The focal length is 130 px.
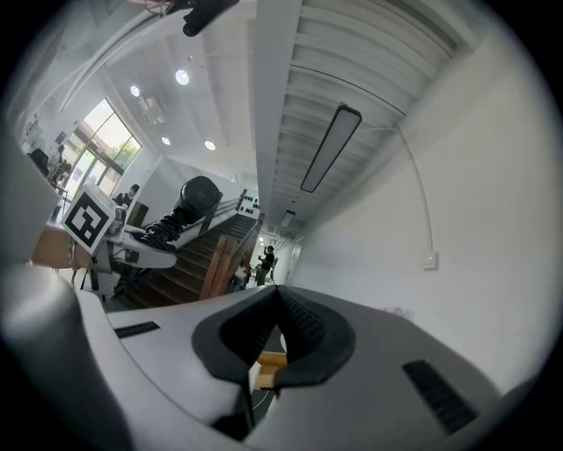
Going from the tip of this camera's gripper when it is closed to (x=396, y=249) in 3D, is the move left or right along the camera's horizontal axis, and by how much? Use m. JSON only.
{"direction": "right", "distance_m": 0.816}

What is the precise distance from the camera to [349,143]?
1.311 meters

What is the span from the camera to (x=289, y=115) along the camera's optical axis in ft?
4.022

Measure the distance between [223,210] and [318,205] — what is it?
3226 millimetres

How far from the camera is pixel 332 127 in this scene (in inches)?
34.79

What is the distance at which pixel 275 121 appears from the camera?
1205mm

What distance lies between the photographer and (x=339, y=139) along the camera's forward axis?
3.158ft

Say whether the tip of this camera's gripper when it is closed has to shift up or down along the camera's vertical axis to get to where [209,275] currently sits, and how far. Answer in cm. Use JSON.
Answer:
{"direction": "down", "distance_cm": 46.3}

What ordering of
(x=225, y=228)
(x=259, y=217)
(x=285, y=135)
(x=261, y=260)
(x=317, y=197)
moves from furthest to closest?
(x=261, y=260), (x=225, y=228), (x=259, y=217), (x=317, y=197), (x=285, y=135)

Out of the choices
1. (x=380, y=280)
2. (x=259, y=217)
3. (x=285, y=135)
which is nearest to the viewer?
(x=380, y=280)

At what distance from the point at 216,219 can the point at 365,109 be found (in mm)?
4439

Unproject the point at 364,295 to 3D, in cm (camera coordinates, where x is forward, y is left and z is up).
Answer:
(89.8, -68.7, -60.1)

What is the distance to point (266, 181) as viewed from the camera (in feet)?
7.379

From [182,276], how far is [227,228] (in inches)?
98.26

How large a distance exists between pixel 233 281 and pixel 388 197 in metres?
2.727

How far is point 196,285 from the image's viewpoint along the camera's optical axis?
5.545 ft

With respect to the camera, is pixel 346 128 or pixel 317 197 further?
pixel 317 197

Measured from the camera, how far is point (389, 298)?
2.148 feet

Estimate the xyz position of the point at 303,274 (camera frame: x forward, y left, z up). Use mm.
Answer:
(2720, -508, -1129)

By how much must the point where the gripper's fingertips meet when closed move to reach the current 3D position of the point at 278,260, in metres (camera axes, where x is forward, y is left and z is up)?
(4.902, 0.061, -1.432)

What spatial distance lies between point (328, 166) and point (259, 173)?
3.764 feet

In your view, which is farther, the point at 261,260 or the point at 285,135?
the point at 261,260

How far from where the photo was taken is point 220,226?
13.408ft

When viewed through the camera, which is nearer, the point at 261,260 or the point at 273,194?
the point at 273,194

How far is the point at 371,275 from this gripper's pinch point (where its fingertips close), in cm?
116.0

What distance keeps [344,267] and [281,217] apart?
289.5 cm

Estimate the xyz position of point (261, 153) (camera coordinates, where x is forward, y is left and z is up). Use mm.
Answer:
(1630, 242, 892)
